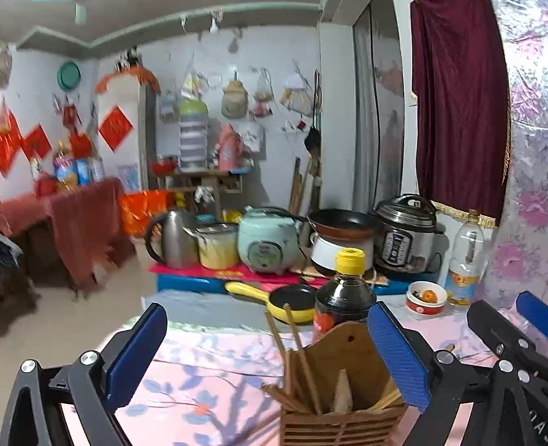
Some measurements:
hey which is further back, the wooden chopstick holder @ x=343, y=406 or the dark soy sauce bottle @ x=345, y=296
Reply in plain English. As for the wooden chopstick holder @ x=343, y=406 and the dark soy sauce bottle @ x=345, y=296, the farther away is the dark soy sauce bottle.
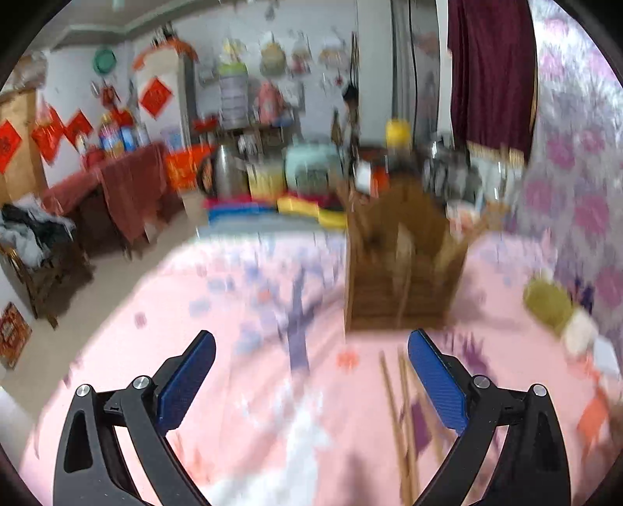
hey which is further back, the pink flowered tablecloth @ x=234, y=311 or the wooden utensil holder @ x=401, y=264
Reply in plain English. As for the pink flowered tablecloth @ x=234, y=311 and the wooden utensil holder @ x=401, y=264, the farther away is the pink flowered tablecloth.
